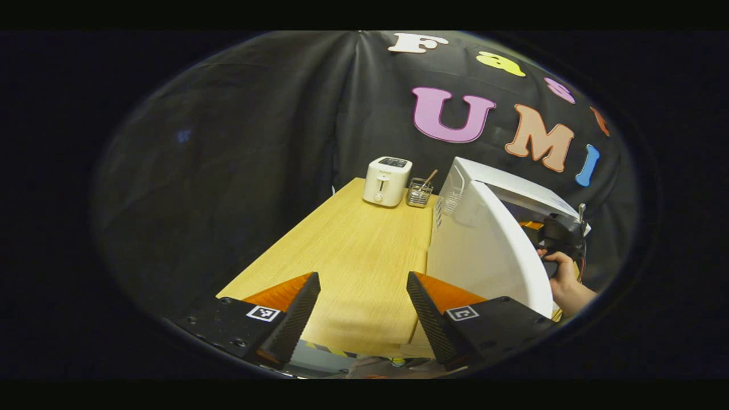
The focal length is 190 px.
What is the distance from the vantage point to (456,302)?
0.282ft

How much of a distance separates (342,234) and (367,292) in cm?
18.0

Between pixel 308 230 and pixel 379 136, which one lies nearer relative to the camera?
pixel 308 230

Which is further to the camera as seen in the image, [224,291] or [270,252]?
[270,252]

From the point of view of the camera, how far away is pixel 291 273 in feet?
1.011

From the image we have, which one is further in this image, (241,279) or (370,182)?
(370,182)

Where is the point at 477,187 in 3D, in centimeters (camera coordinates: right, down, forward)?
(18.1, -3.7, 25.0)

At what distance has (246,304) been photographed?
0.225ft

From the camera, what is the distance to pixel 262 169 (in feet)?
1.476

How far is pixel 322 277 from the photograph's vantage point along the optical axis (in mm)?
315

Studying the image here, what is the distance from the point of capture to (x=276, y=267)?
31.1cm

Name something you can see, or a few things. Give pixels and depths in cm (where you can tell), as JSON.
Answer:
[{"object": "small wire basket", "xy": [420, 192]}, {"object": "toaster", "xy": [387, 181], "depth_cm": 52.4}, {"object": "door", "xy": [484, 250]}]

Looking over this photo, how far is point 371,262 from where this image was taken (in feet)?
1.211

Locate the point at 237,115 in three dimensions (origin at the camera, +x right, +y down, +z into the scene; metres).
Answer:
(-0.306, -0.254, 0.303)

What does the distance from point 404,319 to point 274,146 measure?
0.572 metres

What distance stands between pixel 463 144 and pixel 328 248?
615 mm

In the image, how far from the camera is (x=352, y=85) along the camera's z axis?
0.576m

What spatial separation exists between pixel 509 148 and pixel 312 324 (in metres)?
0.820
